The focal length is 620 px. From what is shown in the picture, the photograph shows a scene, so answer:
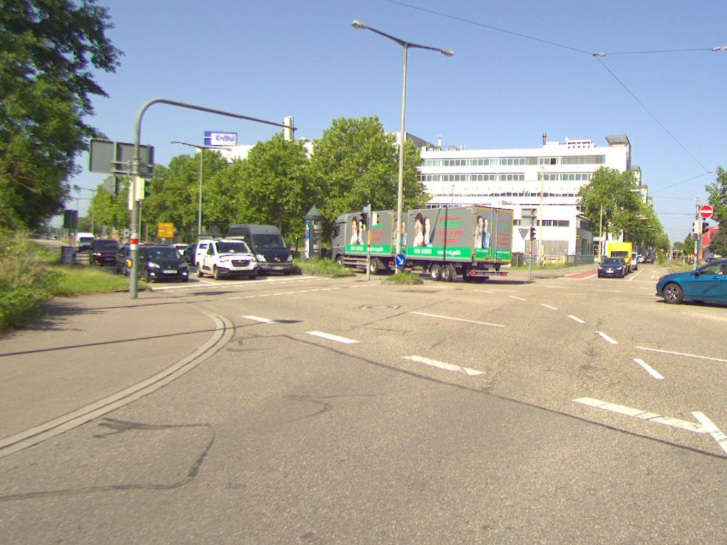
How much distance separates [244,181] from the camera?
65.2 m

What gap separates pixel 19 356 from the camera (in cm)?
843

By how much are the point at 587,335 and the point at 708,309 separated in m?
7.45

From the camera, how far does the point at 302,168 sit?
2474 inches

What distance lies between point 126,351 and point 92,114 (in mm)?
32035

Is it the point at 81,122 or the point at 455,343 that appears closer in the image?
the point at 455,343

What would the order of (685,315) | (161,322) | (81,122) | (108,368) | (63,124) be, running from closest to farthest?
1. (108,368)
2. (161,322)
3. (685,315)
4. (63,124)
5. (81,122)

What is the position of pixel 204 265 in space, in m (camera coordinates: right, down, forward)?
(-7.30, -0.32, 30.41)

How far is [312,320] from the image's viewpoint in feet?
42.0

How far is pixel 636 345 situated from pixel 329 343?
494 cm

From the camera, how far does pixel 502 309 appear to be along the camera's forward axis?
15043 mm

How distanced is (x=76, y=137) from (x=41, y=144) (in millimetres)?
1982

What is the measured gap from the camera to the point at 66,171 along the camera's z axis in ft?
95.2

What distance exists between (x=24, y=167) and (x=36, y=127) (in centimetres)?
161

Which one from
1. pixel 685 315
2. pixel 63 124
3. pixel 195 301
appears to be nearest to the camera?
pixel 685 315

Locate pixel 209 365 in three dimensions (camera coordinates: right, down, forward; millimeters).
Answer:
(-1915, 1135, 8267)

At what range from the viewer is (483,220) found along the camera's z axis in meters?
29.3

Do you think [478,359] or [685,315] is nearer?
[478,359]

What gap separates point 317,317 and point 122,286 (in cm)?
962

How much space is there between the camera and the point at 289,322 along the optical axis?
41.1ft

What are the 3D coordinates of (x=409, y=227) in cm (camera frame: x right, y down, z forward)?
(260, -241, 3440)

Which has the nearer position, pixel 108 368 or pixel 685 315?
pixel 108 368

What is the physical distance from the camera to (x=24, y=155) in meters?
28.1
